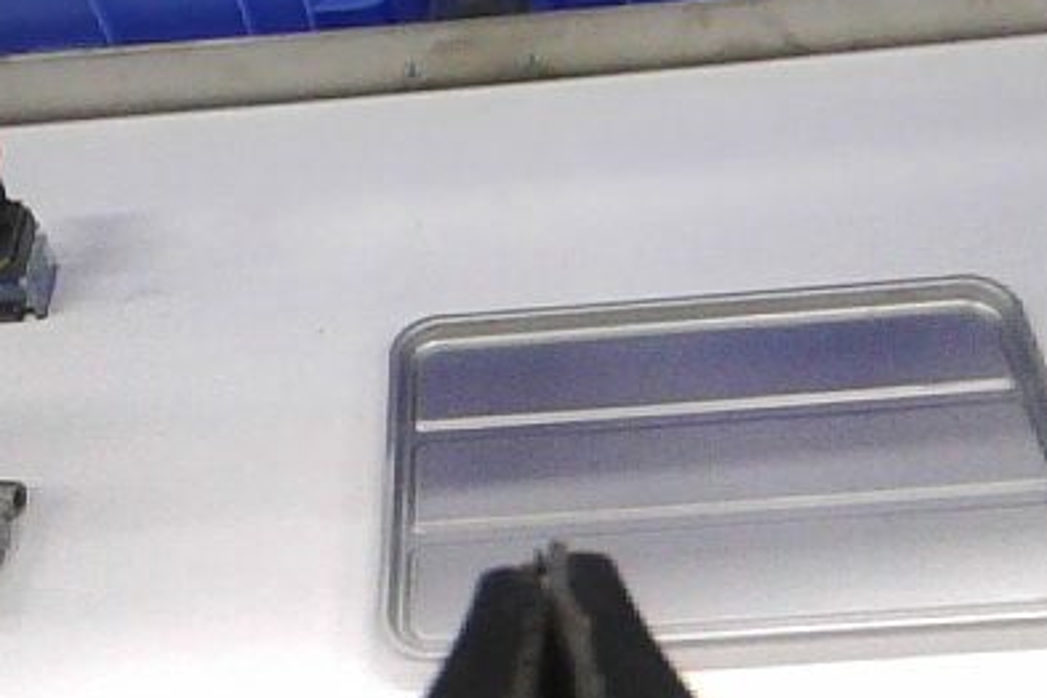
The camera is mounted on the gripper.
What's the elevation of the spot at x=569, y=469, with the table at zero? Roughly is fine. 0 inches
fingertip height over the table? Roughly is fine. 11 inches
